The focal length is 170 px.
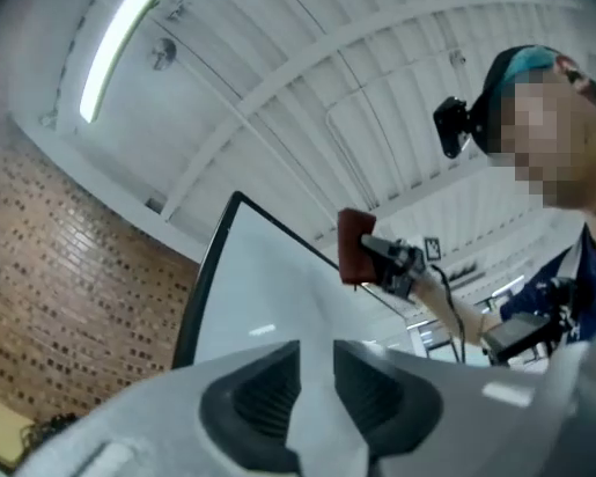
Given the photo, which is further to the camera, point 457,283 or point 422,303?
point 457,283

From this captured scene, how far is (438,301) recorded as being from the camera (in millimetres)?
280

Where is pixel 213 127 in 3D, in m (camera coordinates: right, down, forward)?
(-0.670, -0.881, 1.238)

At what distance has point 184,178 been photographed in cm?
144.2

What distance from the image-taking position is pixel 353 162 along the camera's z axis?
1.549 metres

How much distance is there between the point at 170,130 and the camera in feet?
3.949

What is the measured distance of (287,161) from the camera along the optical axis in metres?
1.547

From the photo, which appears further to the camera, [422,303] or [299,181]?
[299,181]

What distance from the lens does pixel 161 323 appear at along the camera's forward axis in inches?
41.23

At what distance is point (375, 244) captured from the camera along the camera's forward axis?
1.014ft

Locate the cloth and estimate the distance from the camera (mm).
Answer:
(355, 244), 329 mm

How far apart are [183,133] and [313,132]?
3.501ft

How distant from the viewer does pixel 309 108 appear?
1241 millimetres

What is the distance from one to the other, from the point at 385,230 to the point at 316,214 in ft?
3.198

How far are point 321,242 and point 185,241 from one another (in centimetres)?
148.2

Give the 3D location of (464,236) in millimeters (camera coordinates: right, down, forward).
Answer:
(2694, -104, 2178)

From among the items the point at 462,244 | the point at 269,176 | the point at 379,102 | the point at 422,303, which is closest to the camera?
the point at 422,303

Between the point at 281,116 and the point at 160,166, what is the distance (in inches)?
46.40
